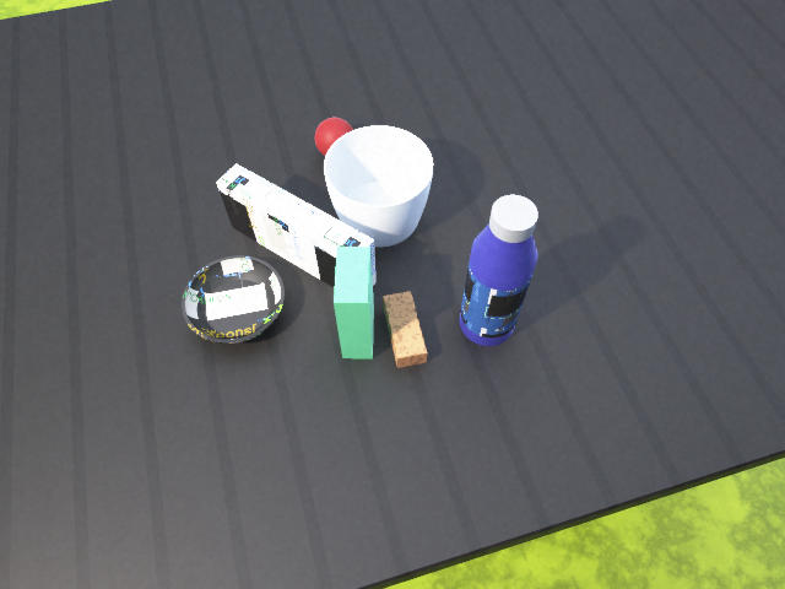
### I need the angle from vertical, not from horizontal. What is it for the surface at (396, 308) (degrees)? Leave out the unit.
90

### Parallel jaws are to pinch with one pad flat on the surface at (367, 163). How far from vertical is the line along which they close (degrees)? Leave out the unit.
80

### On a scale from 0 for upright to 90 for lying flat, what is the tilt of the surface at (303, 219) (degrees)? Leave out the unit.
90

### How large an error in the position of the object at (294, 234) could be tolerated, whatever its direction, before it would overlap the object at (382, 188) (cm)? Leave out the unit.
1.7

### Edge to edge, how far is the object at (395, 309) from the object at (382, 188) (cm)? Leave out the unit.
5.7

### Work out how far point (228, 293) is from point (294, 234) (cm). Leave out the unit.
8.2

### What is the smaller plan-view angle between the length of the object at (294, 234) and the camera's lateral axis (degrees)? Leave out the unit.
34

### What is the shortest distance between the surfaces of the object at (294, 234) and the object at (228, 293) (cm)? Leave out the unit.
2.1

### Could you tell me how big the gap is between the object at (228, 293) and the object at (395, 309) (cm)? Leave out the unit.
8.2

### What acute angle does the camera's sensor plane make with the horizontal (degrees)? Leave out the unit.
31

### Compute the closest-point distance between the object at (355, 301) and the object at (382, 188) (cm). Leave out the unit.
5.5

